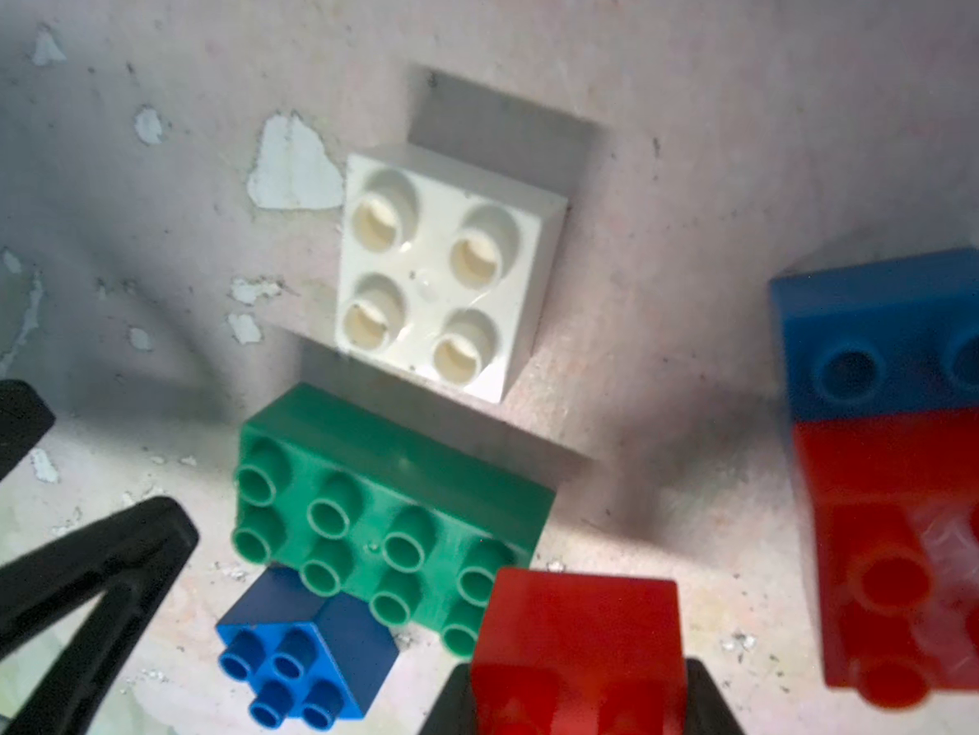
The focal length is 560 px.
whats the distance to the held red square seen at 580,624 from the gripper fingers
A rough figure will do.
12 mm.
